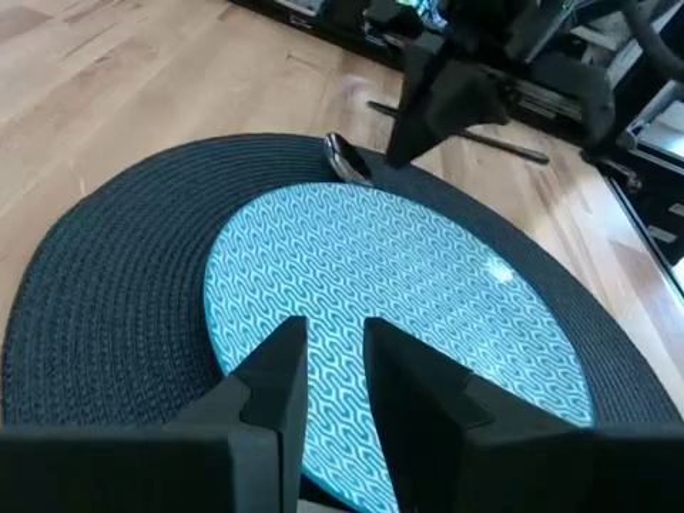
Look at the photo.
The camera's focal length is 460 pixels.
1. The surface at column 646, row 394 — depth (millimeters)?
318 mm
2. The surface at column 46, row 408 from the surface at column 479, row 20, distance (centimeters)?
31.0 cm
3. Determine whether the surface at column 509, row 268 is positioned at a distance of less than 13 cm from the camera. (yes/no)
no
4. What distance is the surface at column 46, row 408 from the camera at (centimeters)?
16.6 cm
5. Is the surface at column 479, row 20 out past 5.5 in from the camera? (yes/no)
yes
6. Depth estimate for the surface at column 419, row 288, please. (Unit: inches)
11.0 in
